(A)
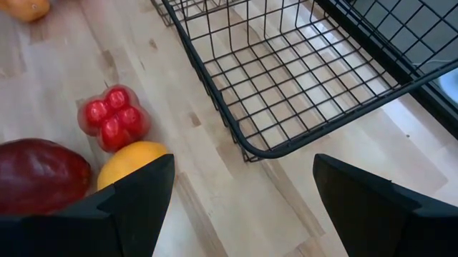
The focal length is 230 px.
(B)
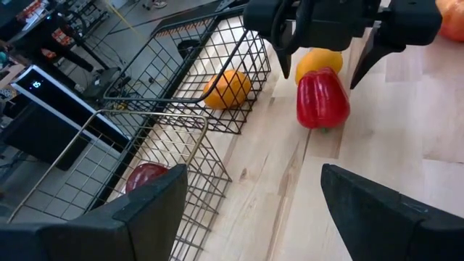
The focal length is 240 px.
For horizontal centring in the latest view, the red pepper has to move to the left.
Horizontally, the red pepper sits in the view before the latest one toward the left.
